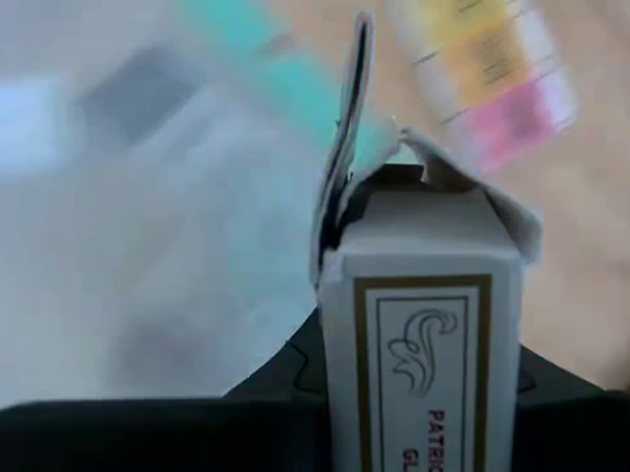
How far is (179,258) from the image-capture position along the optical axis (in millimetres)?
218

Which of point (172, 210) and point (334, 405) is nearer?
point (334, 405)

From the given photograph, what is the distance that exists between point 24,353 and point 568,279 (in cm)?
29.6

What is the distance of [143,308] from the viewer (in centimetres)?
22.0

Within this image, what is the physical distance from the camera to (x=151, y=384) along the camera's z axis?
22.6 centimetres

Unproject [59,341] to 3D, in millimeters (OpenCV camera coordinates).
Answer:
(-124, 52, 218)

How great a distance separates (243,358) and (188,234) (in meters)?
0.072

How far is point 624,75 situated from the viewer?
0.747 feet

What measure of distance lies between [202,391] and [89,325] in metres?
0.065

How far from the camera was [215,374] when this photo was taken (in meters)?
0.229

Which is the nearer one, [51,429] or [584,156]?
[51,429]

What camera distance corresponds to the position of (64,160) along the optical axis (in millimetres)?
206

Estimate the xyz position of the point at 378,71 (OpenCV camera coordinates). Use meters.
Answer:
(0.033, -0.084, 0.215)

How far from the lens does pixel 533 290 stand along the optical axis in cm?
24.1

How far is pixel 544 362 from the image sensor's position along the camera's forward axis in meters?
0.065

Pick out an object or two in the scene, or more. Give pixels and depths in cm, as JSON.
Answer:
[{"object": "small box", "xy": [423, 354], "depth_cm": 4.9}]

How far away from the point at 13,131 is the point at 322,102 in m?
0.140
